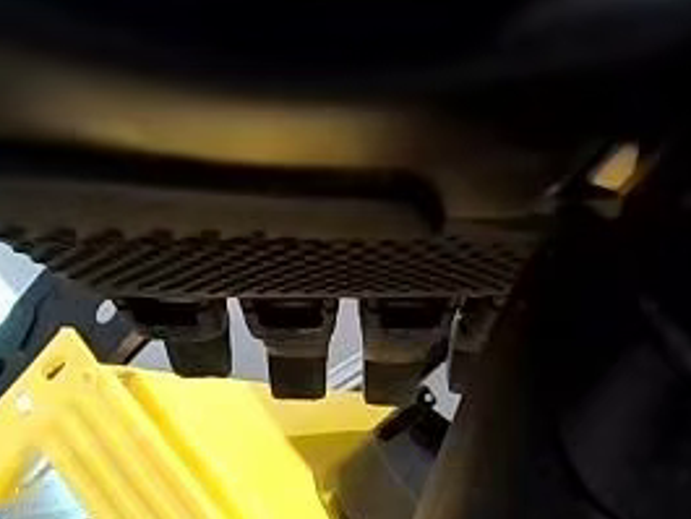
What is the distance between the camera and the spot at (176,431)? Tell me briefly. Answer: The camera sees the spot at (176,431) at a depth of 0.332 meters.
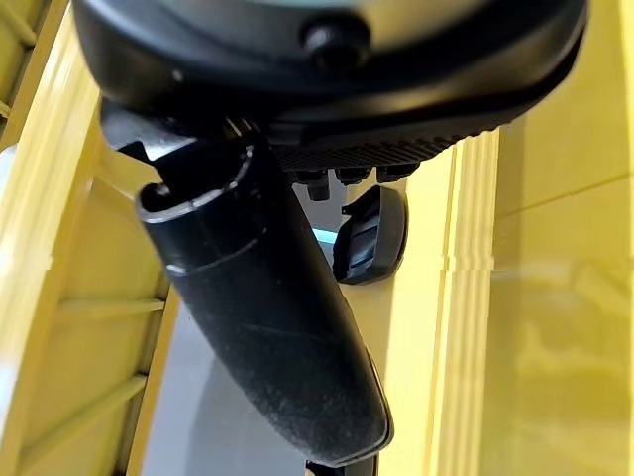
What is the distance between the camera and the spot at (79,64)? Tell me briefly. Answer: The camera sees the spot at (79,64) at a depth of 0.252 meters.
